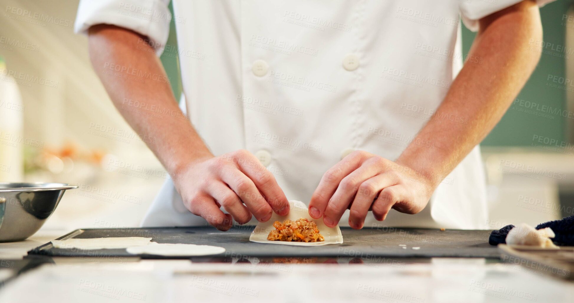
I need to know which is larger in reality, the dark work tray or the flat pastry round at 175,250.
The dark work tray
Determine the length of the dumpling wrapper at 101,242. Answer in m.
0.101 meters
